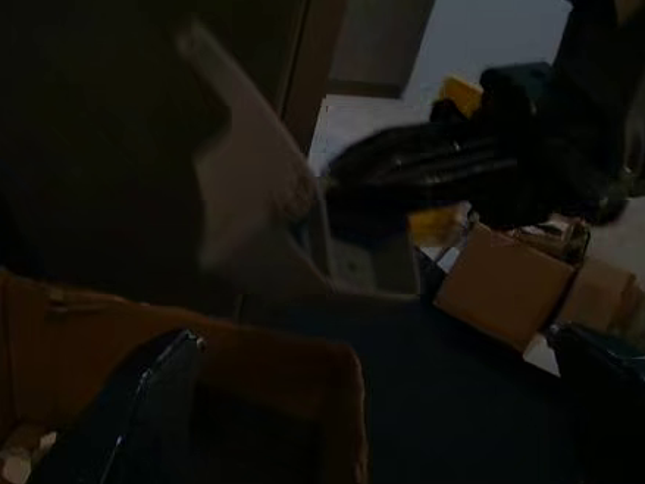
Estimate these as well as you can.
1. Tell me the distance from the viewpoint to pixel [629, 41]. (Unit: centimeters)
Roughly 19.7 cm from the viewpoint.
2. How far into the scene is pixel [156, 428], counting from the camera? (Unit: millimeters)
Its depth is about 82 mm.
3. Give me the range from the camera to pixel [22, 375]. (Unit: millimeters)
Close to 491 mm.
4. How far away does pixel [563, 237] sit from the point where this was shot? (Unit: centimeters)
The camera is 118.6 cm from pixel [563, 237].
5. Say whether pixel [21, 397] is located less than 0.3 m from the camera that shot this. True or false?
false
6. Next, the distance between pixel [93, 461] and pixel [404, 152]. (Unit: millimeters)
About 174 mm.
